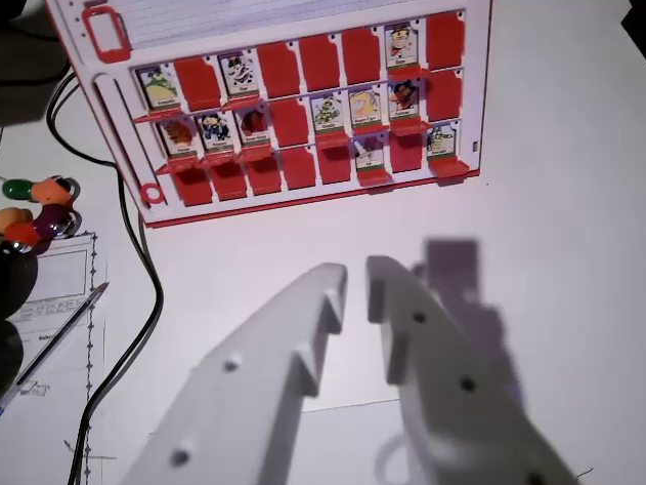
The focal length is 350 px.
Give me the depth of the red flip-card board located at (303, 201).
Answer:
32.4 centimeters
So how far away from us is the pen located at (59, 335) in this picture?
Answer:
31.5 centimeters
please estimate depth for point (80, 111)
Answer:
36.9 centimeters
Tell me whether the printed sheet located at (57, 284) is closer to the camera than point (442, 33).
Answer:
no
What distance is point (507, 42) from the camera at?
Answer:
35.1 centimeters
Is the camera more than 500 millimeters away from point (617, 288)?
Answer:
no
